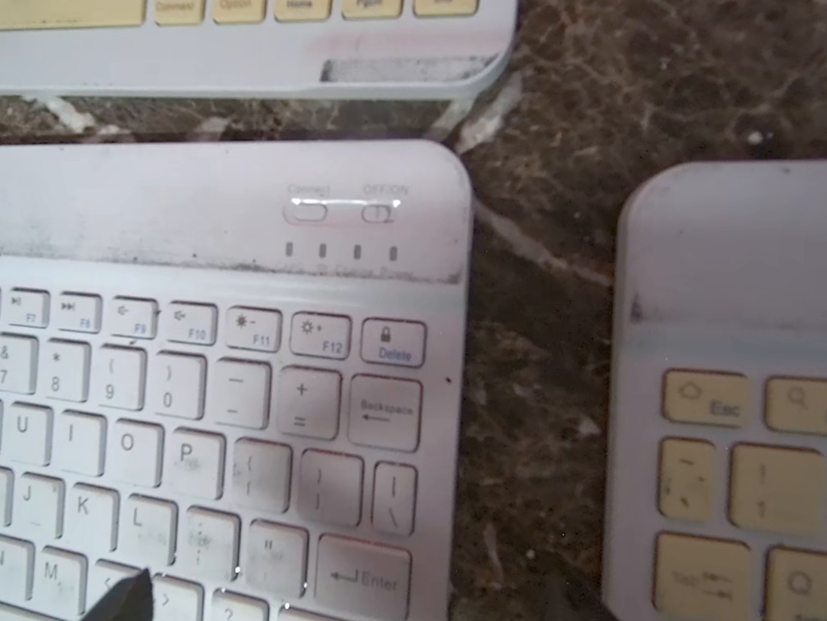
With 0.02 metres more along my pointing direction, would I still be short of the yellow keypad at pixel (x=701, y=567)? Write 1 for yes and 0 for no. 0
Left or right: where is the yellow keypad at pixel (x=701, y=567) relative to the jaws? Right
